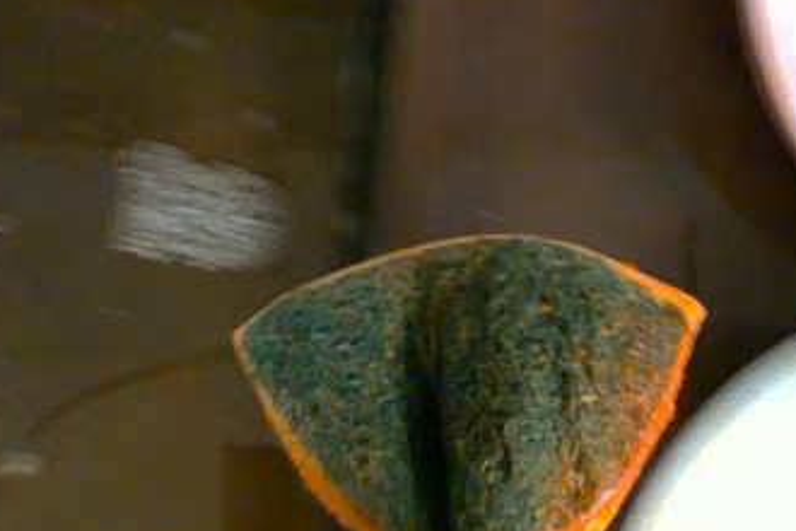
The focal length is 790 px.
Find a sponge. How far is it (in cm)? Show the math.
Position in the image: (466, 368)
Opposite edges: (392, 254), (605, 525)
Size in the image = sqrt((605 - 392)^2 + (525 - 254)^2) = 345 px
Physical size ≈ 4.2 cm
Depth = focal length * physical size / size in the image = 790 * 4.2 / 345 = 9.6 cm
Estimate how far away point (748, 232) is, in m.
0.225
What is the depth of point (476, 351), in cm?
9.0
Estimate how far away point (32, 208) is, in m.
0.188
